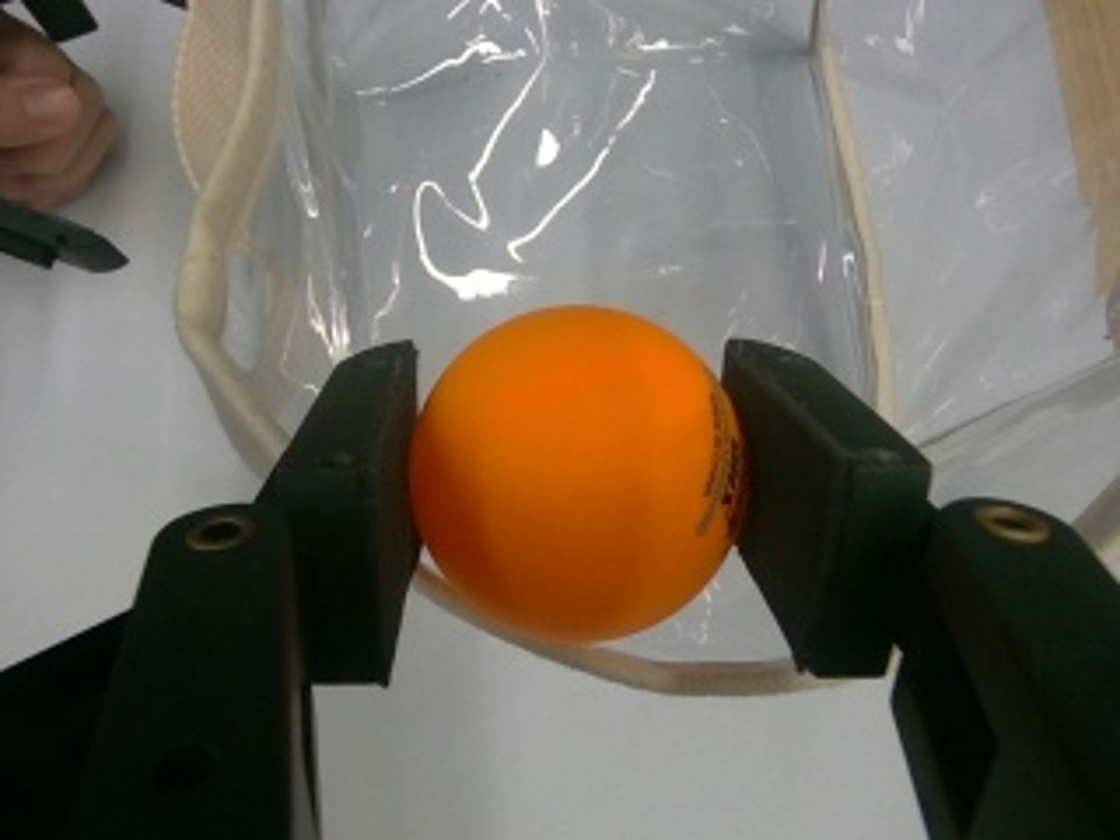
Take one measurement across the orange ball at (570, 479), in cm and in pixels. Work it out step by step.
Physical size ≈ 4.1 cm
Endpoints: (461, 589), (694, 357)
Size in pixels = √((694 − 461)² + (589 − 357)²) = 329 px
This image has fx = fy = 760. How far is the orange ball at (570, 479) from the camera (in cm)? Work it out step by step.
Distance = focal length × physical size ÷ size in pixels = 760 × 4.1 ÷ 329 = 9.5 cm
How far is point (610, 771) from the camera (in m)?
0.29
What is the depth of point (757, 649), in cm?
30.2
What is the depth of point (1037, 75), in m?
0.35
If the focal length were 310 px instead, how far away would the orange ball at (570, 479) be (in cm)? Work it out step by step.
Distance = focal length × physical size ÷ size in pixels = 310 × 4.1 ÷ 329 = 3.9 cm
